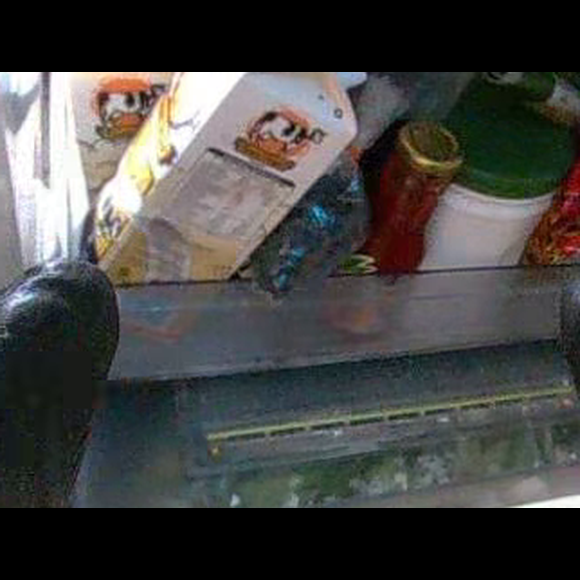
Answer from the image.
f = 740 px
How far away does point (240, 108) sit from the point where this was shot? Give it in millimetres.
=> 324 millimetres.
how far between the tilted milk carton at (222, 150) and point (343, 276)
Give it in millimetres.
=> 120 millimetres.
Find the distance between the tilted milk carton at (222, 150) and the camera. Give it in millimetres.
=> 340 millimetres.
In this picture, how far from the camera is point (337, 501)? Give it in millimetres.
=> 464 millimetres.
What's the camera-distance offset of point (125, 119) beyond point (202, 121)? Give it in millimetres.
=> 77 millimetres.
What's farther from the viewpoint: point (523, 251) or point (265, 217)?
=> Point (523, 251).
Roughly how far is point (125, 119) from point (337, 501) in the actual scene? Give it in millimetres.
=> 262 millimetres.
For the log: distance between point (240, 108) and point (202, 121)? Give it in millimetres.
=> 19 millimetres.
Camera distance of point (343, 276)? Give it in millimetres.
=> 426 millimetres.
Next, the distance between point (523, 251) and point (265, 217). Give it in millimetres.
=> 187 millimetres.
